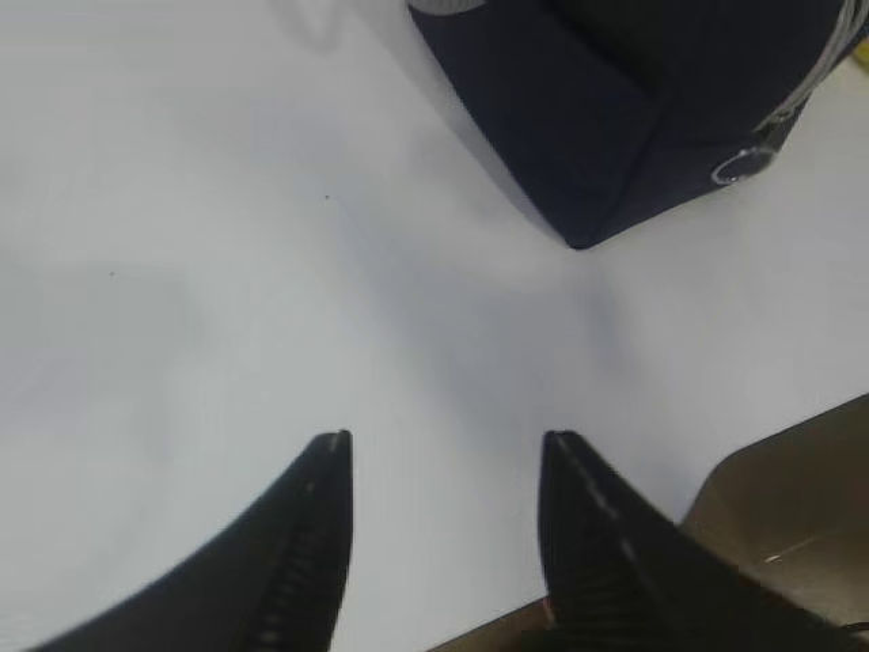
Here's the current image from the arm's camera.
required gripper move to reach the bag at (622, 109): right by 8 centimeters, then up by 5 centimeters, then forward by 21 centimeters
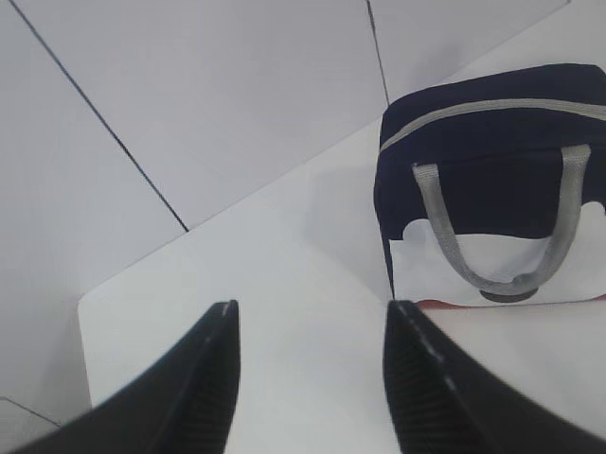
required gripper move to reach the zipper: right by 23 centimeters, then up by 2 centimeters, then forward by 28 centimeters
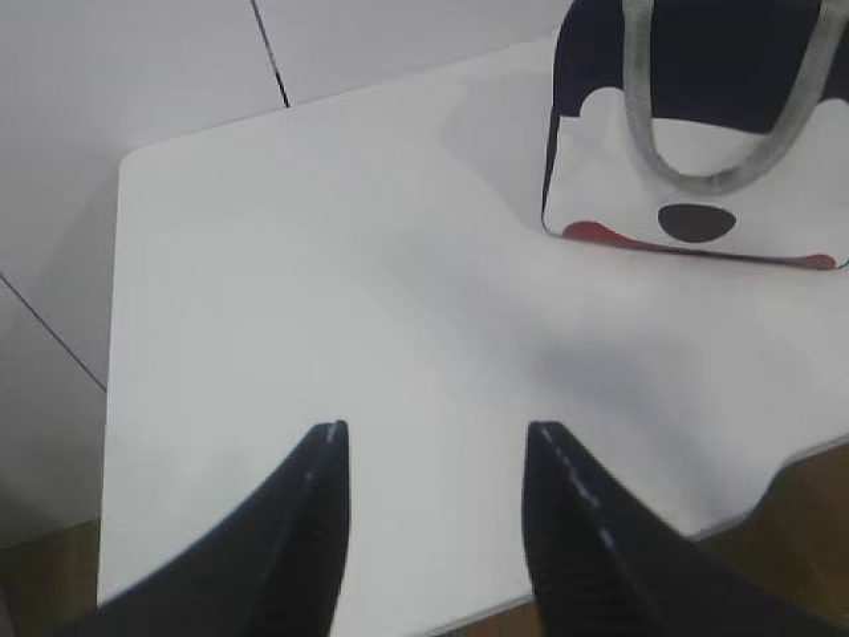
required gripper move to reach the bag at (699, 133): right by 18 centimeters, then up by 2 centimeters, then forward by 36 centimeters
